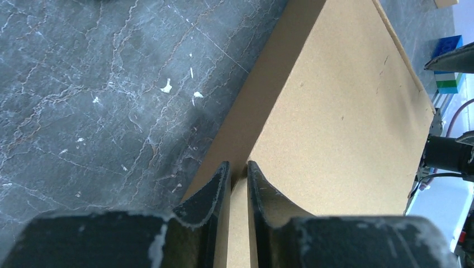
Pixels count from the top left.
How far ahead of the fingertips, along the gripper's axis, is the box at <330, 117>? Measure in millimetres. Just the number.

52

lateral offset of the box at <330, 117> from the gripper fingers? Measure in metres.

right by 0.073

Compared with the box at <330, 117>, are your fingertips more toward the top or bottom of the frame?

bottom

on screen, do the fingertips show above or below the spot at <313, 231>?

above

